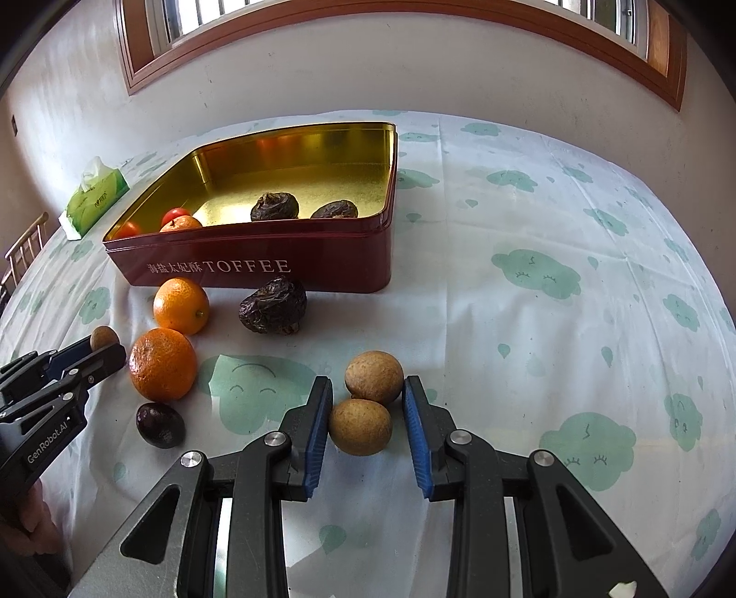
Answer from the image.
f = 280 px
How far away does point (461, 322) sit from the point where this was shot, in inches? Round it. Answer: Approximately 6 inches
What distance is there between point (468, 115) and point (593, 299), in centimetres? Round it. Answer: Approximately 52 centimetres
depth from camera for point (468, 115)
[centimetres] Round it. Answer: Approximately 47 centimetres
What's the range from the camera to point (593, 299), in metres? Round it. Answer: Approximately 0.16 metres
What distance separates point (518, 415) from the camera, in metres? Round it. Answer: Approximately 0.12 metres
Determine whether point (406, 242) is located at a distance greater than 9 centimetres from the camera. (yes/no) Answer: Yes
